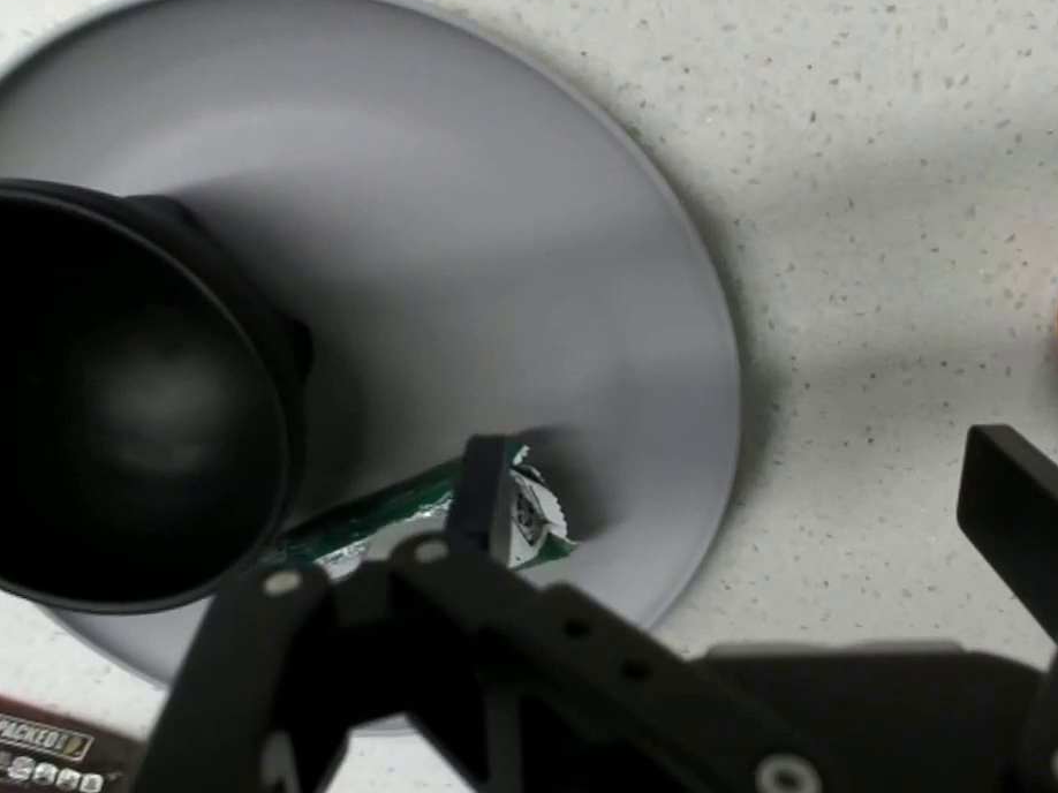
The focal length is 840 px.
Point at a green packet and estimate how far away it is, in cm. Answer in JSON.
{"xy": [332, 537], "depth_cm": 28.0}
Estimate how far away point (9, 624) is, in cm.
32.6
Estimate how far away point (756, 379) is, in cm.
28.2
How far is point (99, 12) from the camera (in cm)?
22.0
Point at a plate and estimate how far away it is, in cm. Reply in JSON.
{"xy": [450, 218], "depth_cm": 25.6}
